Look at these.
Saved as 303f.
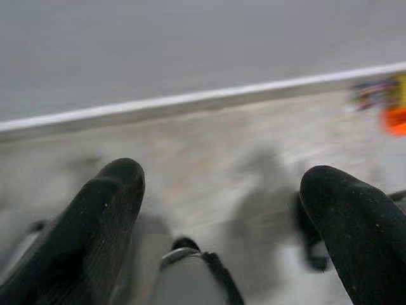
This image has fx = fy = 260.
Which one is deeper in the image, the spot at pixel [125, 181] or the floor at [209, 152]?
the floor at [209, 152]
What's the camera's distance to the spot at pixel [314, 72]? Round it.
24 in
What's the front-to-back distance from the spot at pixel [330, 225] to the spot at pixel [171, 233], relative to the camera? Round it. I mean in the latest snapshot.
22 in
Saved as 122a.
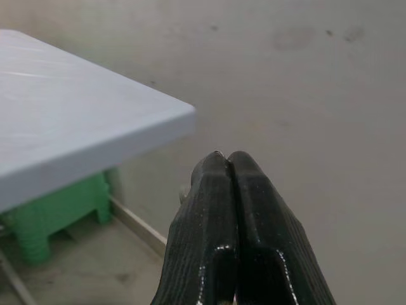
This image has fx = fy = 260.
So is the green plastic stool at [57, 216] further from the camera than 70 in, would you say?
no
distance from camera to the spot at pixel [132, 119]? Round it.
16 in
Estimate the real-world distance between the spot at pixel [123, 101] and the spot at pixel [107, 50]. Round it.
20 in
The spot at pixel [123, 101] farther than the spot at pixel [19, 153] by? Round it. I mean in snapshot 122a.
7 in
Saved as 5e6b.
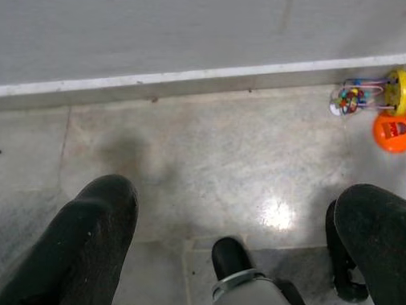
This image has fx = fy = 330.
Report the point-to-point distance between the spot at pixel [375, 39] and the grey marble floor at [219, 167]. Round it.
14 in
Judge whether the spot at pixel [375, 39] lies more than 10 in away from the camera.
yes
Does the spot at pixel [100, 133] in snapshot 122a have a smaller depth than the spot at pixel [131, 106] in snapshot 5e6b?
yes
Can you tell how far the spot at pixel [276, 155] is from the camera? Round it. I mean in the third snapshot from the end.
27 in
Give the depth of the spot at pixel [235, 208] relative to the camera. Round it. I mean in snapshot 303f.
26 in
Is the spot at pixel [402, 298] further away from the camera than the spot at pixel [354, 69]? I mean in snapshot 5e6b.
no
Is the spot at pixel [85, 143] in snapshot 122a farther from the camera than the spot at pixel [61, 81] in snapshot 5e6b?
no
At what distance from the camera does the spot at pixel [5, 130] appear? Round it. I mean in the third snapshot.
28 in
